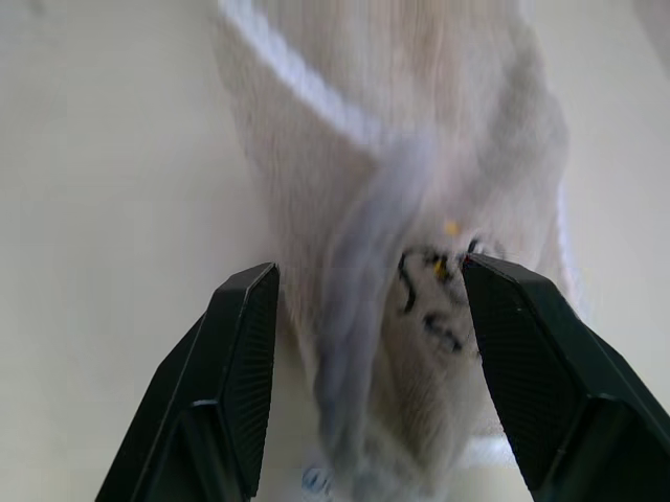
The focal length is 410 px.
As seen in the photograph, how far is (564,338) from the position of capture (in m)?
0.065

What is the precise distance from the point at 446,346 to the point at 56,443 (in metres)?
0.093

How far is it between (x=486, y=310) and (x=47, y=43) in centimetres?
14.6

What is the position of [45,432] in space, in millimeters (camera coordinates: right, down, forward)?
(-65, 42, 93)

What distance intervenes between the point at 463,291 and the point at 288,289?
0.043 meters

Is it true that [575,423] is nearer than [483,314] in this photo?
Yes

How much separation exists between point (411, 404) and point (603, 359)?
0.137 ft

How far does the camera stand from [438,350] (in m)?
0.096

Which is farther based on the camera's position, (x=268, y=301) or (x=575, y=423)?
(x=268, y=301)

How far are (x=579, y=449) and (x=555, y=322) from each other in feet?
0.062

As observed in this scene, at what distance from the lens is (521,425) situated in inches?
2.85

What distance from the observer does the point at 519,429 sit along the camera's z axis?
0.073 m

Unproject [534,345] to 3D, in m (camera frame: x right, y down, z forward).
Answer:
(0.034, 0.016, 0.069)

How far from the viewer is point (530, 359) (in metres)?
0.070

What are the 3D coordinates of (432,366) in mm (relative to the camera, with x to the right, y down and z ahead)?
(24, 27, 95)

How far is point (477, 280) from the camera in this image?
3.66 inches

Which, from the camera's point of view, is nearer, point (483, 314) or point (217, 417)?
point (217, 417)

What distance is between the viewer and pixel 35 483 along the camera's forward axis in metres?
0.090

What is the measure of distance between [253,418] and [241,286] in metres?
0.024

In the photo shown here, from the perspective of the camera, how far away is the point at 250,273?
0.306 feet

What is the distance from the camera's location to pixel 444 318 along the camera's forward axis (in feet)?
0.324
